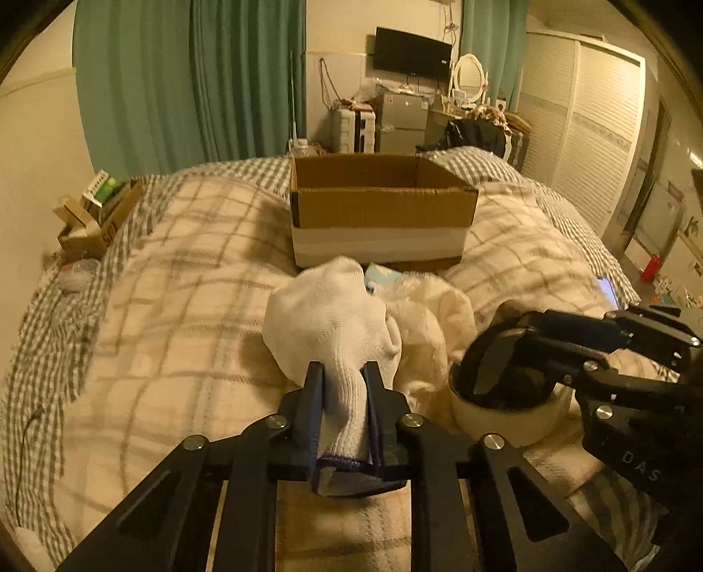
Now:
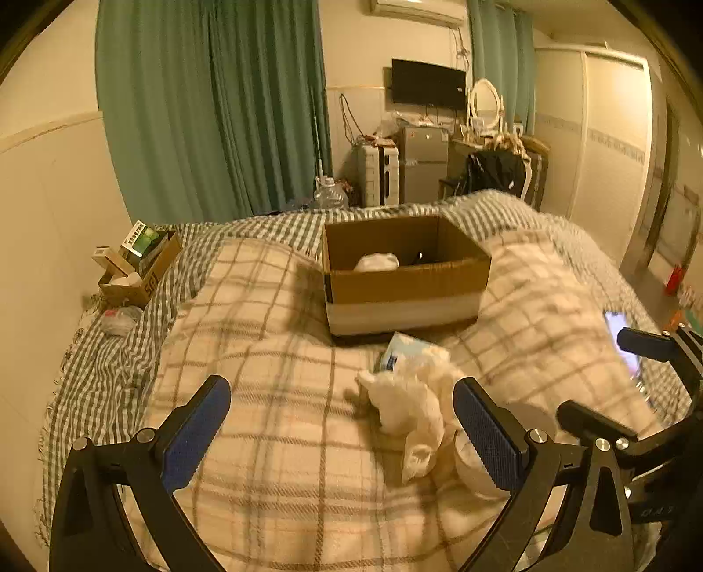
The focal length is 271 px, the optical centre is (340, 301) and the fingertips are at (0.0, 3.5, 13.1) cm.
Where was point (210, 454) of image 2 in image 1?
[144, 398]
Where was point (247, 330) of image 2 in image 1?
[202, 260]
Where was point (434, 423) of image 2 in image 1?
[438, 350]
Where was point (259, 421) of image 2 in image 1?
[205, 357]
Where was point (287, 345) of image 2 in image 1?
[244, 272]
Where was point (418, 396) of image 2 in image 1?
[415, 316]
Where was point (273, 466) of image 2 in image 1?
[218, 411]
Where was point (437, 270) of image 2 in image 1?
[419, 195]
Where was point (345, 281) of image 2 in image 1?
[315, 199]
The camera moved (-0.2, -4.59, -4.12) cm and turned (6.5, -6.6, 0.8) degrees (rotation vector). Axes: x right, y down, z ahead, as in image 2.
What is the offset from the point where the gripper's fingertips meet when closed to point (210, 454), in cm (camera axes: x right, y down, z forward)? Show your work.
Match in image 1: (144, 398)
Lens distortion: too large to triangulate
Depth by eye ≈ 17.2 cm
Right of the camera ≈ -10.3 cm
Down from the camera ≈ 12.1 cm
From the fingertips = (right, down, depth) - fingertips = (-10.3, 12.1, 17.2) - (0.0, 3.5, 13.1) = (-10.3, 8.6, 4.1) cm
Between the fingers? no
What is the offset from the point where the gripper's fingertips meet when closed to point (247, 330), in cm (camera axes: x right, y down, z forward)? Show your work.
Match in image 1: (202, 260)
Lens distortion: too large to triangulate
Depth by eye ≈ 31.6 cm
Right of the camera ≈ -11.4 cm
Down from the camera ≈ 3.5 cm
From the fingertips = (right, down, depth) - fingertips = (-11.4, 3.5, 31.6) - (0.0, 3.5, 13.1) = (-11.4, 0.0, 18.5) cm
Between the fingers? no
